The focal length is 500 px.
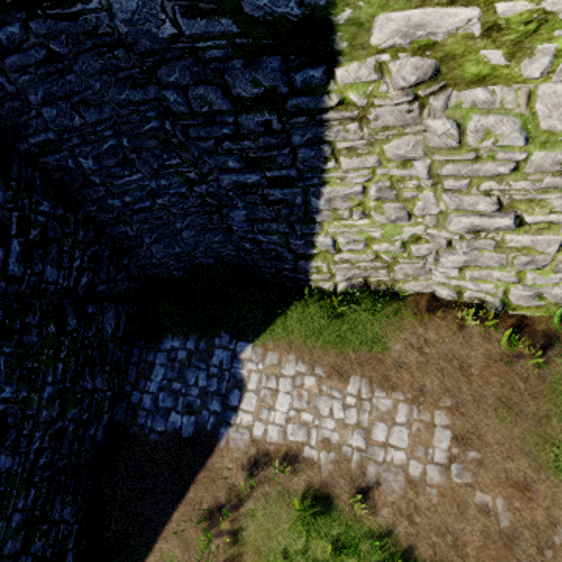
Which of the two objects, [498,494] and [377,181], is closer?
[377,181]

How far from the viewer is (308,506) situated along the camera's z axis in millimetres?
9786

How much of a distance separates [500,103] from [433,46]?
3.96 ft

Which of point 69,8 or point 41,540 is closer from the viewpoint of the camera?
point 69,8

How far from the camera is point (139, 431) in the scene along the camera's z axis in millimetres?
10687

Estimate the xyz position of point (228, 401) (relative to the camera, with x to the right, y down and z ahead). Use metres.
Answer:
(-1.15, 2.37, 10.54)

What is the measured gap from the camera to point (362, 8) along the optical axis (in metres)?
5.18

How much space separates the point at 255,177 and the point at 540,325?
580 centimetres

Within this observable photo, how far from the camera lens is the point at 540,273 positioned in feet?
29.9

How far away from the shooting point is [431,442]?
32.0ft

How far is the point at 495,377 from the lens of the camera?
389 inches

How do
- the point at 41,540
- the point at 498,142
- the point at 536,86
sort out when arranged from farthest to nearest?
the point at 41,540 → the point at 498,142 → the point at 536,86

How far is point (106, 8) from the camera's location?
18.0 ft

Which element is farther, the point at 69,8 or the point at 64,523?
the point at 64,523

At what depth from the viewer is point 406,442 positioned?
9.81m

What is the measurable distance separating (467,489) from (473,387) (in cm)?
162

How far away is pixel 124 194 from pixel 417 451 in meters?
6.89

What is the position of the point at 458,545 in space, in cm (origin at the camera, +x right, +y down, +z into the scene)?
(266, 409, 933)

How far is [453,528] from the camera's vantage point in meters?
9.39

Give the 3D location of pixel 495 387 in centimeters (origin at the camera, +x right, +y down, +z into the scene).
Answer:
(356, 173, 982)

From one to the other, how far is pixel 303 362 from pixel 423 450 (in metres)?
2.47

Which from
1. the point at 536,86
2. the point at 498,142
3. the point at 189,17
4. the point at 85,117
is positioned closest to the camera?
the point at 189,17

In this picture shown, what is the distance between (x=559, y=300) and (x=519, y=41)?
5338 mm
